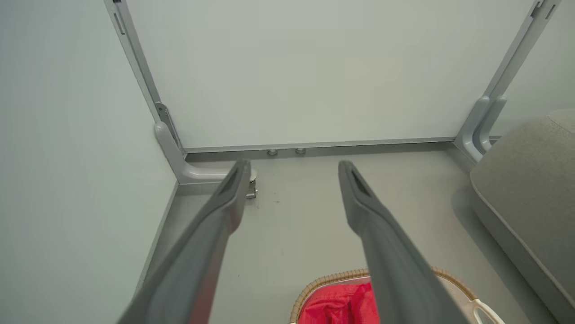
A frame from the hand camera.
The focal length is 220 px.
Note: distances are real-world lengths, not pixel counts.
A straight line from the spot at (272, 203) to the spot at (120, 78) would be 45 centimeters long.
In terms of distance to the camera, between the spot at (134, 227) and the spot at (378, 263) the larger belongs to the spot at (134, 227).
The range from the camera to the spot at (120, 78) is 36 centimeters.
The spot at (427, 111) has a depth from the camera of 67 centimeters.
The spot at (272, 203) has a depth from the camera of 63 centimeters.
